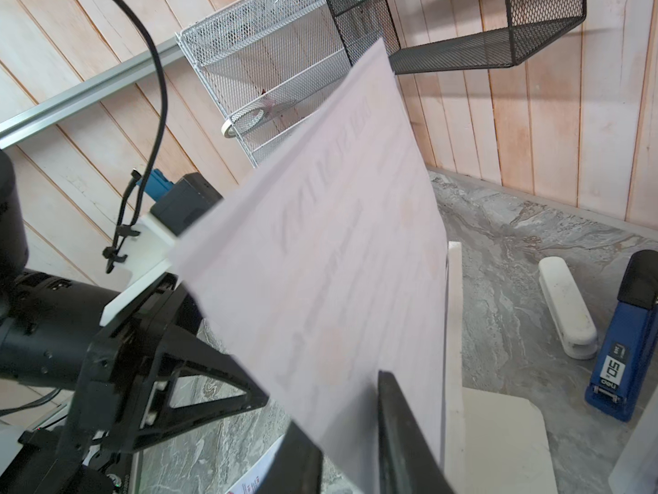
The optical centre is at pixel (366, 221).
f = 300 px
Using camera axes x right, y down, z forward, what displacement in mm would take the gripper's fingertips to the blue stapler?
Answer: (273, 21, 190)
